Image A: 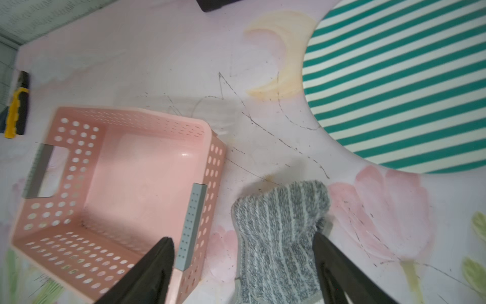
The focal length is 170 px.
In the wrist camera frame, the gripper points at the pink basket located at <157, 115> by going up.
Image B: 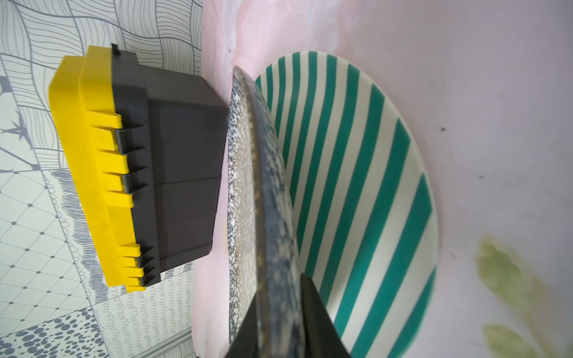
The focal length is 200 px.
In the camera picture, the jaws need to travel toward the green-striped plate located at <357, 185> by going up.
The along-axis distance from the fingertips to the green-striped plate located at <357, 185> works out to 0.06 m.
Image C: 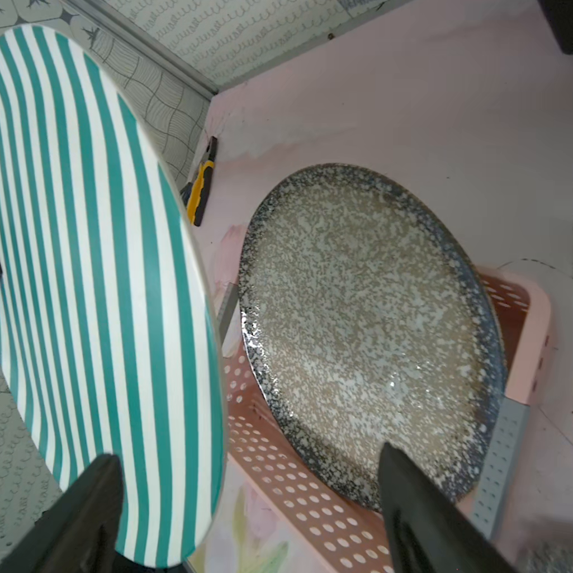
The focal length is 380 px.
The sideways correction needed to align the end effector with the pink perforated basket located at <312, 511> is 0.05 m to the right.
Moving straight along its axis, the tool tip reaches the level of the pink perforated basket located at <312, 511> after 0.13 m.
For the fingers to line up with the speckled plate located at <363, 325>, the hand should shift 0.10 m to the right.
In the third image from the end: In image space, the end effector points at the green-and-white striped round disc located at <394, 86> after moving up.
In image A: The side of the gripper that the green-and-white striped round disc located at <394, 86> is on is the right.
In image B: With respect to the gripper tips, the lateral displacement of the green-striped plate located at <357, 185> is 0.05 m to the right.
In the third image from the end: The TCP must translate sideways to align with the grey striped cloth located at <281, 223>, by 0.04 m to the right.
